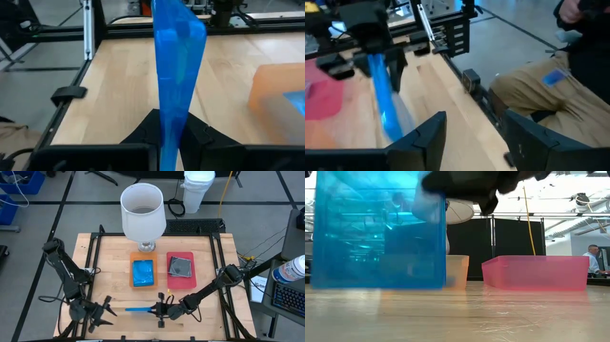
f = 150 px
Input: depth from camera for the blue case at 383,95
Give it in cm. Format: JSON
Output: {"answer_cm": 22.2}
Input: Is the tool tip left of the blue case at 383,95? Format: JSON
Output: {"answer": false}
